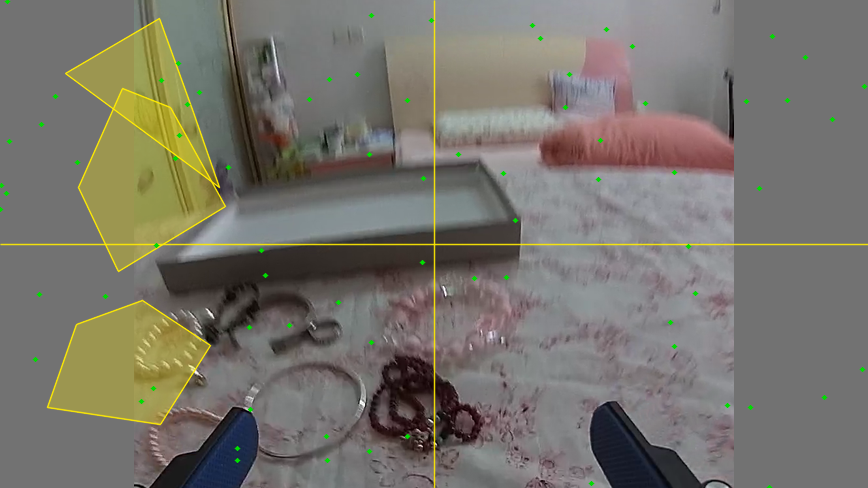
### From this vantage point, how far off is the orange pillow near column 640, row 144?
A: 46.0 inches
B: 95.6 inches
A

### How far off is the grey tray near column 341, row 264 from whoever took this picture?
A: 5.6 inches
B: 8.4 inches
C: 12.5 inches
C

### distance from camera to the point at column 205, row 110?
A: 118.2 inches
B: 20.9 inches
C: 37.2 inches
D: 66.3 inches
D

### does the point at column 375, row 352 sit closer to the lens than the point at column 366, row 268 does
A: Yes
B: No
A

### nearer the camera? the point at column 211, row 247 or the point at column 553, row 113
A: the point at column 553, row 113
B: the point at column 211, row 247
B

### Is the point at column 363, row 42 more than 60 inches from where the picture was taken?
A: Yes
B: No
A

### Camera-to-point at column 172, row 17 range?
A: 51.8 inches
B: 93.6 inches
A

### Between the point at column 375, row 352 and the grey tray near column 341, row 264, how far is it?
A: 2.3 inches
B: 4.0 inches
B

